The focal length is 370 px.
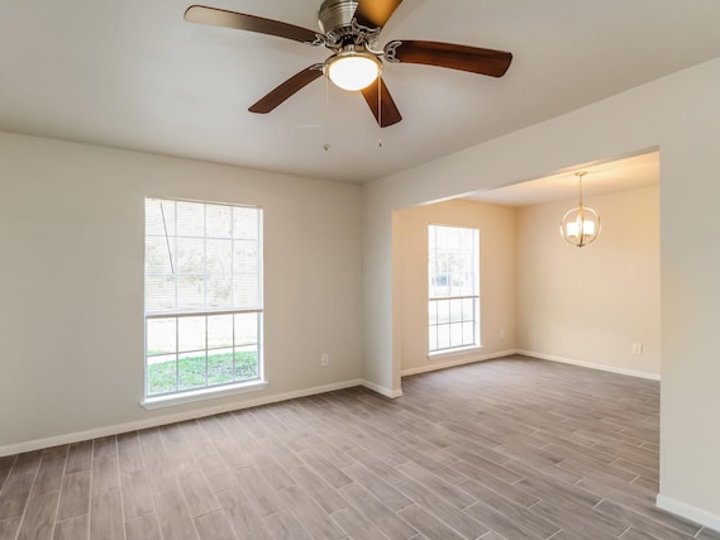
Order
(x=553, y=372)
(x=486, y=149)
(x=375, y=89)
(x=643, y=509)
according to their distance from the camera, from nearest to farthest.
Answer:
(x=375, y=89) < (x=643, y=509) < (x=486, y=149) < (x=553, y=372)

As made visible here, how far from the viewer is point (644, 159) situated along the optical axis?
3819mm

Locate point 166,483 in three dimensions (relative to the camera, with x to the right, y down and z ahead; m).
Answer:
(-1.34, 1.48, 2.54)

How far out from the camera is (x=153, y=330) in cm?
356

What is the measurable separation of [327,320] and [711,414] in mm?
3422

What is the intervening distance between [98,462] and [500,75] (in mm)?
3735

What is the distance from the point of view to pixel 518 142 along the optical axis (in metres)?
3.04

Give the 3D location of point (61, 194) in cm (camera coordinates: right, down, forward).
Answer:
(-256, -65, 312)

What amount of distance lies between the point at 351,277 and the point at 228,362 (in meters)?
1.78

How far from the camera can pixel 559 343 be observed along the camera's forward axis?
612cm

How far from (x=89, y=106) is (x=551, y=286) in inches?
253

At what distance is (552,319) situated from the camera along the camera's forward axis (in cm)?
623

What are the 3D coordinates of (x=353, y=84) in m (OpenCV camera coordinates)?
(-0.03, -0.77, 1.55)

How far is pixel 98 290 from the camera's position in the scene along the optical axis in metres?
3.27

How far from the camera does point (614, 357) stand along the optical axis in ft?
17.9

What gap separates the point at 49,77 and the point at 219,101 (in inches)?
37.0

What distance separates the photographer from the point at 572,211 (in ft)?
19.0

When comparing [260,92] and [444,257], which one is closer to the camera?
[260,92]

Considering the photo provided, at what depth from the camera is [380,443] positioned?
10.4 ft

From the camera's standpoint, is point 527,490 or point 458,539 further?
point 527,490

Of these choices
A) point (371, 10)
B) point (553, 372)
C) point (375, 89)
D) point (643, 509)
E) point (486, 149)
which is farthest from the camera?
point (553, 372)

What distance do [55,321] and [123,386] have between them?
0.80 m
